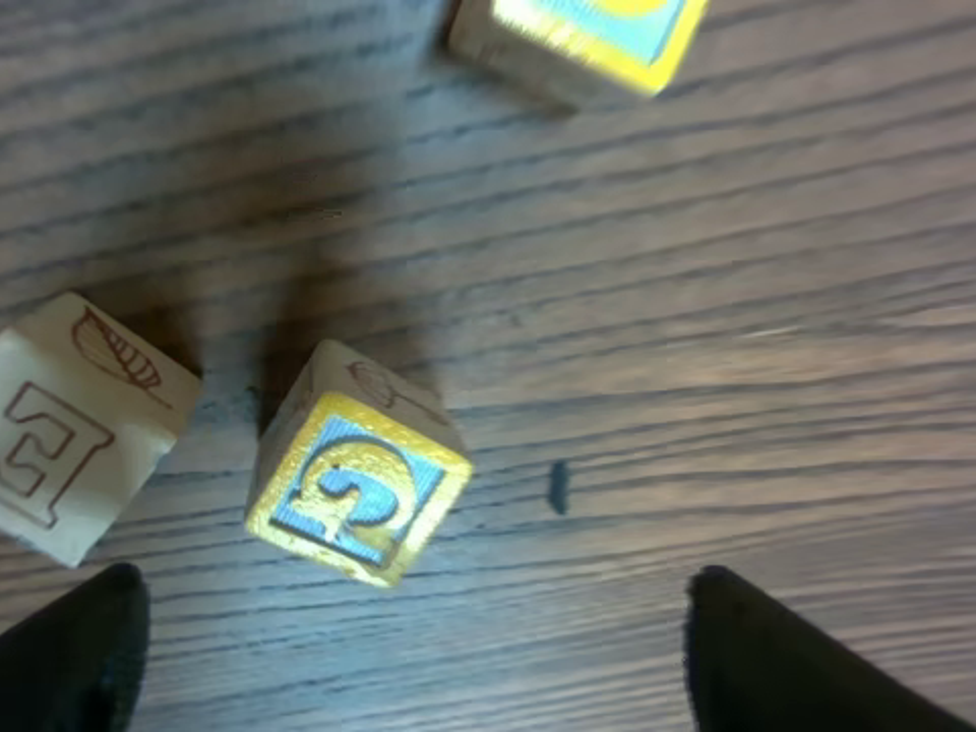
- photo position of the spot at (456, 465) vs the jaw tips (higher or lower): higher
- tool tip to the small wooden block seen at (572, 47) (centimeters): 8
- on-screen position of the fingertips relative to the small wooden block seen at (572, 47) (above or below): below
